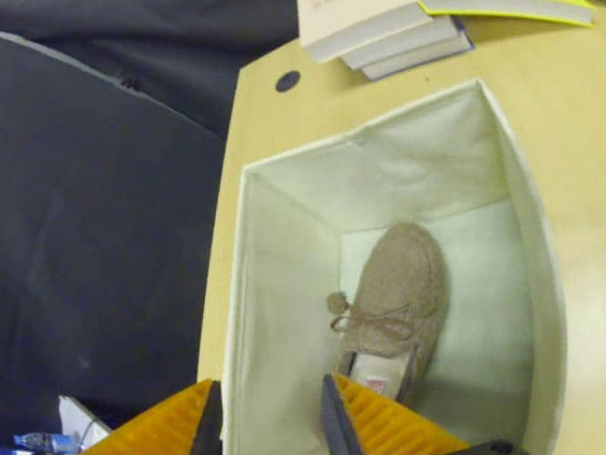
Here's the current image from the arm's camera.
The estimated depth of point (x=152, y=11) from the camera is 607 millimeters.
Point (x=315, y=189) and point (x=72, y=408) differ in depth, and the closer of them is point (x=315, y=189).
The camera sees point (x=39, y=399) at a depth of 615 millimeters.
Point (x=358, y=187) lies at roughly 290 millimeters from the camera.
